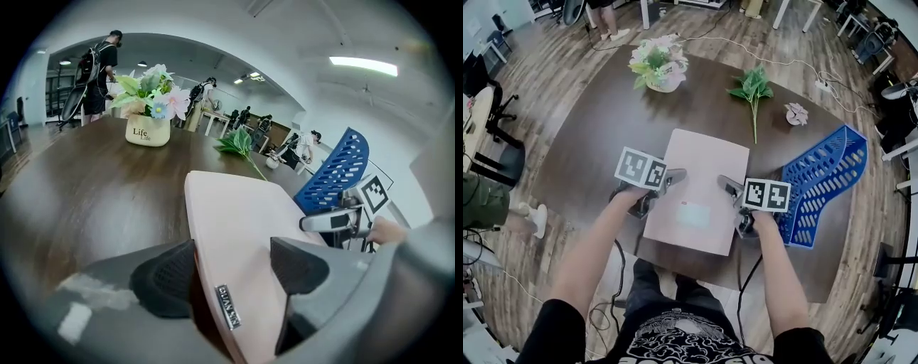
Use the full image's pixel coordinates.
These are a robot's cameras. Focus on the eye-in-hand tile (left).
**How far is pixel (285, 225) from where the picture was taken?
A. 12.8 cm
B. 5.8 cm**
A

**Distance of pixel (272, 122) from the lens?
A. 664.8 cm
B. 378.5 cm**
B

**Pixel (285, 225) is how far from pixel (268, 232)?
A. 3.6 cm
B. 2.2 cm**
A

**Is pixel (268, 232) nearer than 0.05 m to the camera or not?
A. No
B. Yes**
A

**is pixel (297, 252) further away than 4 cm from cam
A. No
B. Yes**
B

